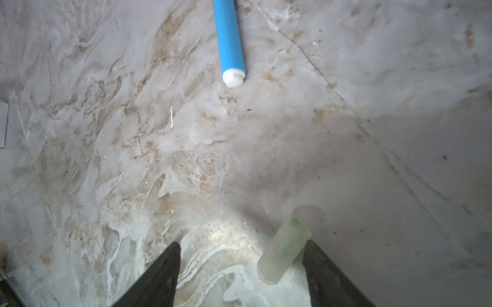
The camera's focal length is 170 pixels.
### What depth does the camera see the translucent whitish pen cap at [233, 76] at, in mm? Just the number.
111

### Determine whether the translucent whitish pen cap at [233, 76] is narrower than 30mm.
yes

